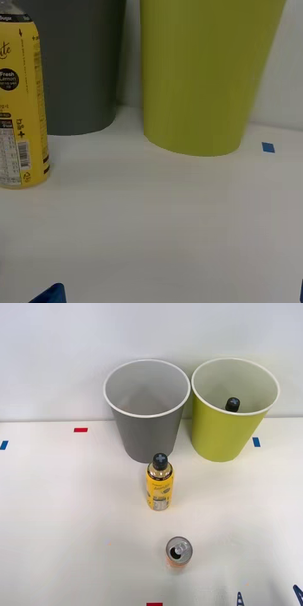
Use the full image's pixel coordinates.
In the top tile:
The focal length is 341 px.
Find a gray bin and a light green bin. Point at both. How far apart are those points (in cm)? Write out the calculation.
Gray bin: pixel (73, 44), depth ≈ 42.4 cm
Light green bin: pixel (206, 56), depth ≈ 40.8 cm
Difference in the image plane ≈ 16.7 cm
Depth difference = 42.4 − 40.8 = 1.6 cm
Distance = √(difference in the image plane² + depth difference²) = √(16.7² + 1.6²) = 16.8 cm
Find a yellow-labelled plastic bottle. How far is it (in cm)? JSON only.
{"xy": [10, 78], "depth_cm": 30.2}
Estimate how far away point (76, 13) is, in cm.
40.4
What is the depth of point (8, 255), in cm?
28.1
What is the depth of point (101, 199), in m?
0.367
